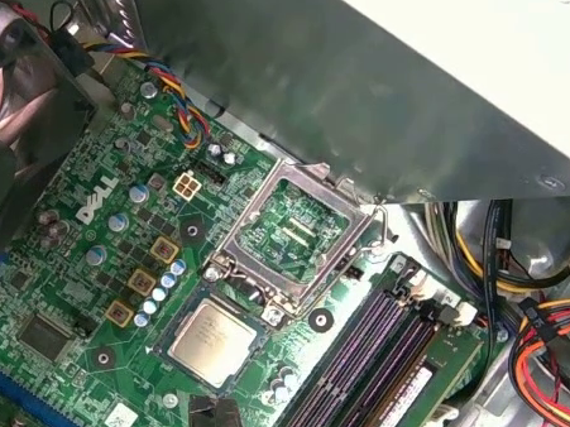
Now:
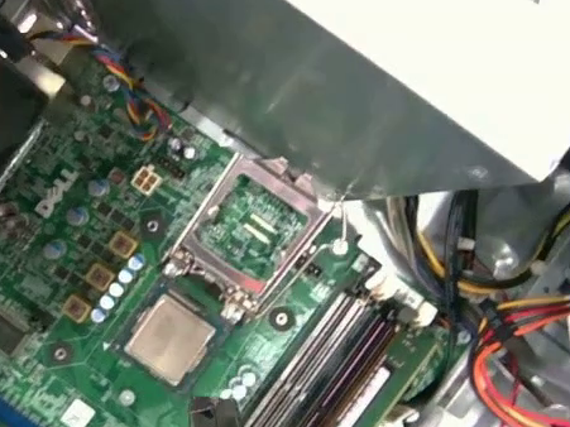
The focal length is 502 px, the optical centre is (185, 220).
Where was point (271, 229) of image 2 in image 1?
[309, 232]
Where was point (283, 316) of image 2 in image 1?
[322, 317]
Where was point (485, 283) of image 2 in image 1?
[522, 282]
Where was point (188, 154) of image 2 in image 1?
[229, 160]
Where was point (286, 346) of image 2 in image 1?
[326, 347]
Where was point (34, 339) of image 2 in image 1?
[77, 344]
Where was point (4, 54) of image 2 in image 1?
[66, 69]
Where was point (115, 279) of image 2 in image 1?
[157, 284]
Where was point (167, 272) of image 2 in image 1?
[208, 276]
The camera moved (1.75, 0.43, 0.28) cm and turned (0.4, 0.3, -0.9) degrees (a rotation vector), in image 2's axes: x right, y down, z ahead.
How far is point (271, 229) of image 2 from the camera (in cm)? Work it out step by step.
Match in image 1: (309, 232)
Lens distortion: small
Corrected for the turn = (309, 232) rotated by (-0.4, -0.3, 0.9) degrees = (306, 237)
Parallax in x = 306 − 271 = 35 px
Pixels from centre = 306 − 185 = 121 px
Depth = (focal length × move right − pixels from centre × move ahead) / parallax = (502 × 1.75 − 121 × 0.28) / 35 = (878.5 − 33.88) / 35 = 844.62 / 35 = 24.1 cm
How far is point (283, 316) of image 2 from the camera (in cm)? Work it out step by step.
Match in image 1: (322, 317)
Lens distortion: small
Corrected for the turn = (322, 317) rotated by (-0.4, -0.3, 0.9) degrees = (318, 323)
Parallax in x = 318 − 283 = 35 px
Pixels from centre = 318 − 185 = 133 px
Depth = (focal length × move right − pixels from centre × move ahead) / parallax = (502 × 1.75 − 133 × 0.28) / 35 = (878.5 − 37.24) / 35 = 841.26 / 35 = 24.0 cm
